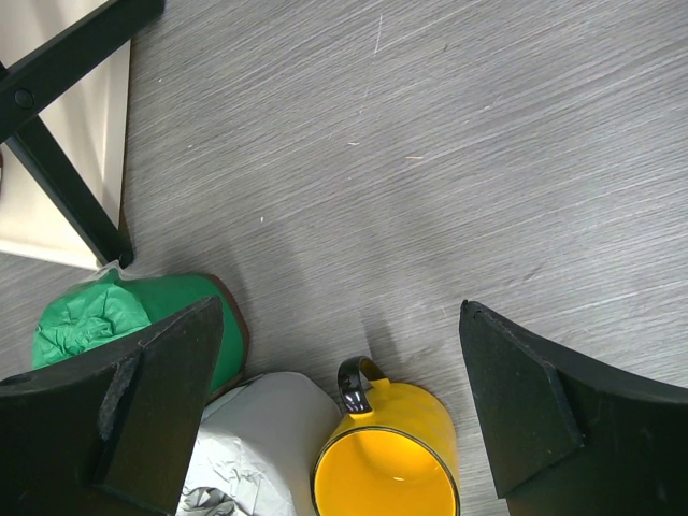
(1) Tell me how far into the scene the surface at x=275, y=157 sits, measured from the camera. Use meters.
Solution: 0.333 meters
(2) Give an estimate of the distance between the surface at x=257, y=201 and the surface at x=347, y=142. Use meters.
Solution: 0.087 meters
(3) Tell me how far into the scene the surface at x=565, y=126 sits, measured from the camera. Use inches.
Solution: 10.9 inches
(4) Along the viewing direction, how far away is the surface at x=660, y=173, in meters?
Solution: 0.266 meters
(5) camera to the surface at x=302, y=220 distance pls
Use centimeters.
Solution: 33.2 centimeters
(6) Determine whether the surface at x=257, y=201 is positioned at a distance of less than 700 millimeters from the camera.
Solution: Yep
